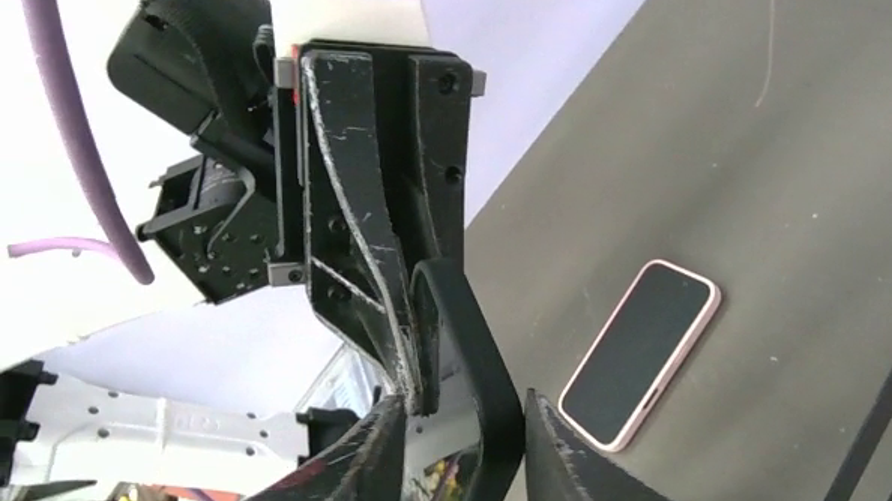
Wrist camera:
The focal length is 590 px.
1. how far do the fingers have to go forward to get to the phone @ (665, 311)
0.22 m.
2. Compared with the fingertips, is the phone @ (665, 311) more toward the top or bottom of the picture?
The phone @ (665, 311) is closer to the top edge than the fingertips.
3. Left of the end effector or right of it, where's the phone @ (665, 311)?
Right, that's it.
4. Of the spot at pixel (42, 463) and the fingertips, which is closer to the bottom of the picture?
The spot at pixel (42, 463) is closer to the bottom edge than the fingertips.
